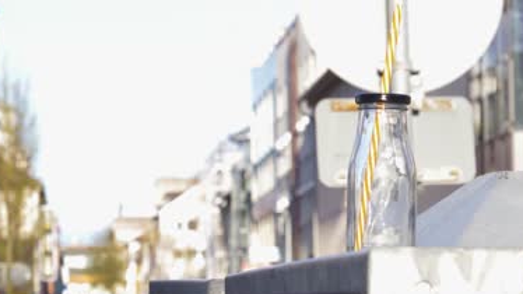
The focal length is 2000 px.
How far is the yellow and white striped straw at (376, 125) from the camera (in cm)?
298.2
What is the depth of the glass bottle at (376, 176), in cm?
284.6
